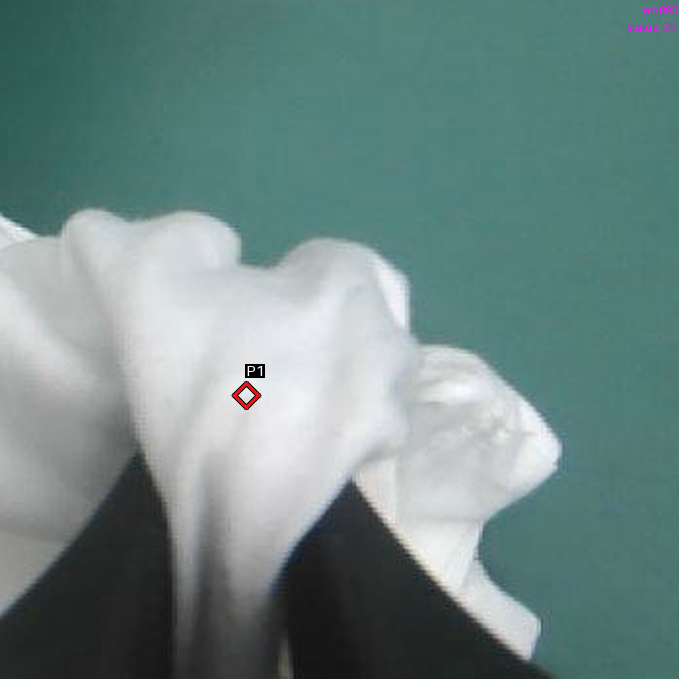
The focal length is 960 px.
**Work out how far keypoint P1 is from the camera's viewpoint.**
11 cm

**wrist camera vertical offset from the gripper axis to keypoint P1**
2 cm up

